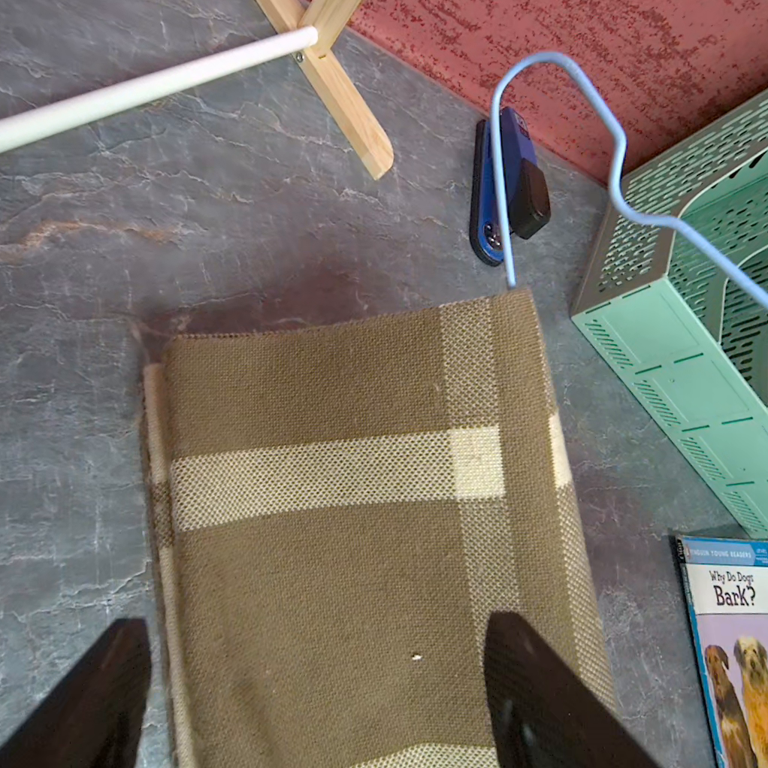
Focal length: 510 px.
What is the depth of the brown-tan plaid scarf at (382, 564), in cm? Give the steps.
Physical size ≈ 18.3 cm
Edges: (162, 595), (582, 537)
Apparent size = √((582 − 162)² + (595 − 537)²) = 424 px
Depth = focal length × physical size ÷ apparent size = 510 × 18.3 ÷ 424 = 22.0 cm
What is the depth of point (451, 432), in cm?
20.4
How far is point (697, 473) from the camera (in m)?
0.541
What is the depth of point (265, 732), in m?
0.212
